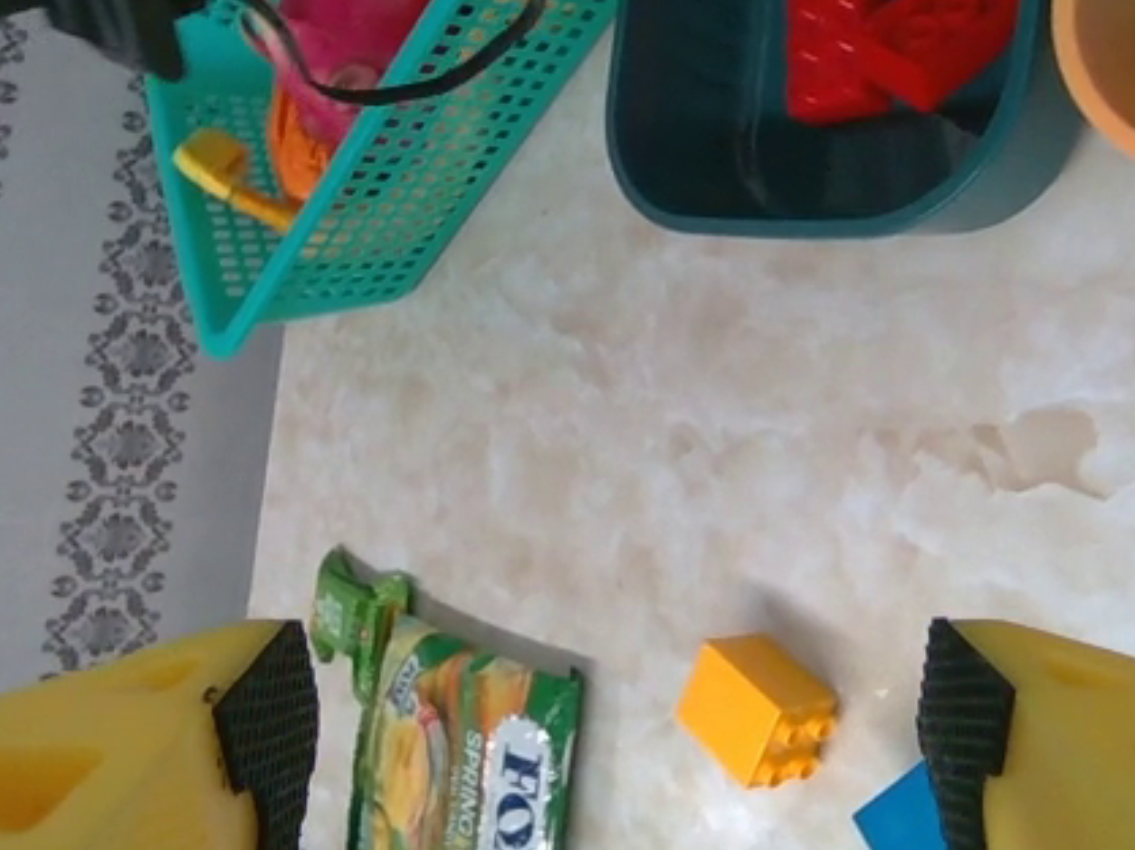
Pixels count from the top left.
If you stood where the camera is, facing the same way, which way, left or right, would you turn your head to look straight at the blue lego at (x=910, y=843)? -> Right.
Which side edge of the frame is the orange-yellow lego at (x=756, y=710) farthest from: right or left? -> Left.
